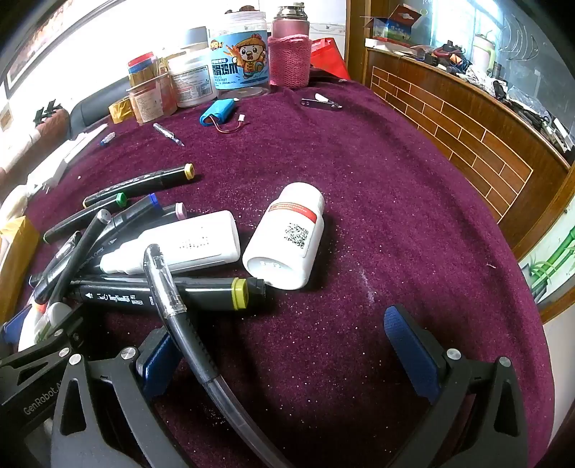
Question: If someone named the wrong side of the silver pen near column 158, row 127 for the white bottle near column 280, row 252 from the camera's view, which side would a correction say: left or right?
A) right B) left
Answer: A) right

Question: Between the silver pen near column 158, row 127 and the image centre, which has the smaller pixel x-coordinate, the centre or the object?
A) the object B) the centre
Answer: A) the object

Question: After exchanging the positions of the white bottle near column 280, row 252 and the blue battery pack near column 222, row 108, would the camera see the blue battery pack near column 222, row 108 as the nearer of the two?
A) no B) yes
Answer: B) yes

